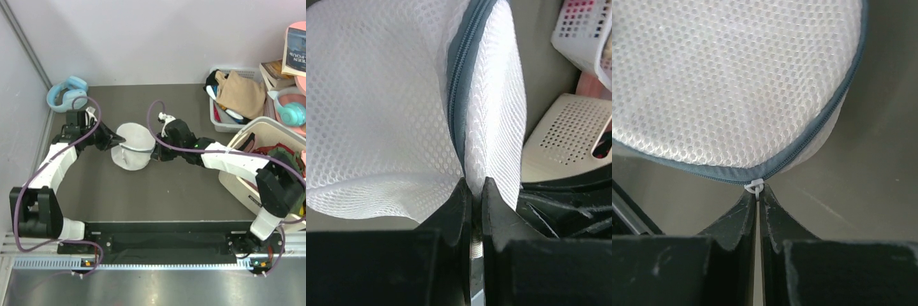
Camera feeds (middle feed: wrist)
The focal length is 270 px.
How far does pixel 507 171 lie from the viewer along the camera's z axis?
0.688 ft

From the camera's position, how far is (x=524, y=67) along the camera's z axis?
17.79 inches

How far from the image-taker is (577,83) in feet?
2.207

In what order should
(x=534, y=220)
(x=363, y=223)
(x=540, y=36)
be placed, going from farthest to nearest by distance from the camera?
1. (x=540, y=36)
2. (x=363, y=223)
3. (x=534, y=220)

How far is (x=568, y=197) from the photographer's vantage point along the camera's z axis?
241mm

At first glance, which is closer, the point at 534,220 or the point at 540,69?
the point at 534,220

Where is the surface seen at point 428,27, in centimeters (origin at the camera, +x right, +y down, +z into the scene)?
(-1.5, -6.3, 13.5)

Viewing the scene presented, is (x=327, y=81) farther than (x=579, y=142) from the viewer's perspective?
No

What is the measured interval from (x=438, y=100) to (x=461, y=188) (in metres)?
0.047

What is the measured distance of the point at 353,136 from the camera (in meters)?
0.157

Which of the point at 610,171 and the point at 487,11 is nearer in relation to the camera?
the point at 487,11

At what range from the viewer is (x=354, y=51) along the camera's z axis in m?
0.148

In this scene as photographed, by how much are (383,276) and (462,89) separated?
0.342 ft

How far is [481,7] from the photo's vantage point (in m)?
0.129

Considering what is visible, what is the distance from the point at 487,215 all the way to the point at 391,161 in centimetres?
8.5

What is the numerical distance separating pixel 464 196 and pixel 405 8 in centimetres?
10.1

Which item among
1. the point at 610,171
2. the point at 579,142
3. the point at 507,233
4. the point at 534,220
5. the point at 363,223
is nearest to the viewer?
the point at 507,233

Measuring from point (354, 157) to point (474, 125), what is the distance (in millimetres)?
77

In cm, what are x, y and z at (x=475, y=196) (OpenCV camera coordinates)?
(0.7, 1.9, 11.8)

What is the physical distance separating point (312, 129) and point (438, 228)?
10.9 cm

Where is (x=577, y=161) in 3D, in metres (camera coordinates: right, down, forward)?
(0.215, 0.016, 0.475)

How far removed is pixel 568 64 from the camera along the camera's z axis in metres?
0.589

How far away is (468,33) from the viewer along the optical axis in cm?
12.6
